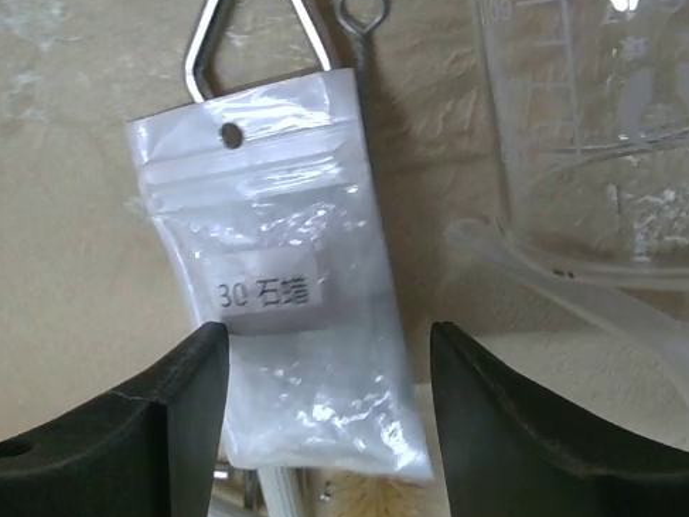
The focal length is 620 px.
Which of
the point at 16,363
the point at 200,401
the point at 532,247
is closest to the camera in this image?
the point at 200,401

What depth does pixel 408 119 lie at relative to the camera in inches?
5.17

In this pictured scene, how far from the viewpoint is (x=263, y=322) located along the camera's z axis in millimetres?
142

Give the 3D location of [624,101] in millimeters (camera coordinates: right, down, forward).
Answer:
(55, -31, 121)

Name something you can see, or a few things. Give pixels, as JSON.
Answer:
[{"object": "small clear bag", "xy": [290, 291]}]

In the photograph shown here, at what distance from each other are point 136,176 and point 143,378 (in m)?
0.06

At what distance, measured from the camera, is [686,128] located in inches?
4.76

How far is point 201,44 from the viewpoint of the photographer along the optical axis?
13.2 centimetres

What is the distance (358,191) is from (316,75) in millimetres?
25

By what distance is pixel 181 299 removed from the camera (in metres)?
0.17

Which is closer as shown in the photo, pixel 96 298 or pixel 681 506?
pixel 681 506

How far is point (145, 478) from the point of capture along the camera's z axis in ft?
0.27

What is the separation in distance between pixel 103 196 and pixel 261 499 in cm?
10.4

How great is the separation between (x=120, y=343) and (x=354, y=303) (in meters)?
0.08

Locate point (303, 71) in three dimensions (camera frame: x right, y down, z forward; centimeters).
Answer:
(-0.9, -4.0, 13.1)

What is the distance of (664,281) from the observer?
13.6 centimetres

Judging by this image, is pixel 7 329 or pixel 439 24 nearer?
pixel 439 24

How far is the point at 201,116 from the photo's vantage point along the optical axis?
5.22 inches
